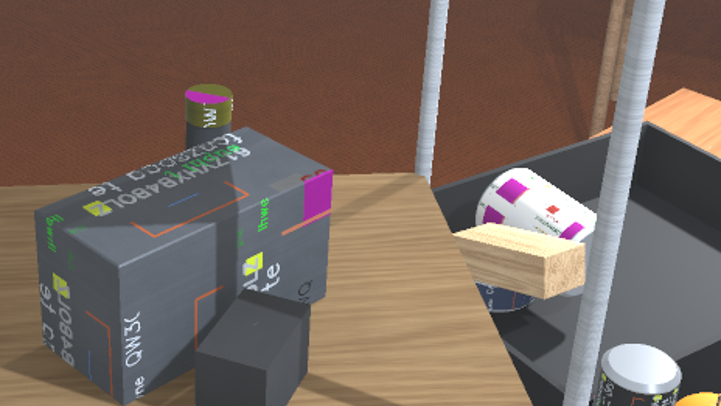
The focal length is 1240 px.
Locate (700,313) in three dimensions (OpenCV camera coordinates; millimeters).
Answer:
(307, 100, 1143)

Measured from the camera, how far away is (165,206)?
552 millimetres

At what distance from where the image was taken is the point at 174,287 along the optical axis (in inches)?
21.21

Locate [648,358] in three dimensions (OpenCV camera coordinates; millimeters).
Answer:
(195, 105, 857)

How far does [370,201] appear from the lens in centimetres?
71.6

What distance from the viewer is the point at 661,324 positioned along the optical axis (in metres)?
1.12

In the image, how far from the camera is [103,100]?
9.372 feet

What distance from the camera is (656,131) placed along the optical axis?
4.283ft

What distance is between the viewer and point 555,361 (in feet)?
3.49

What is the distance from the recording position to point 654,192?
4.362 ft
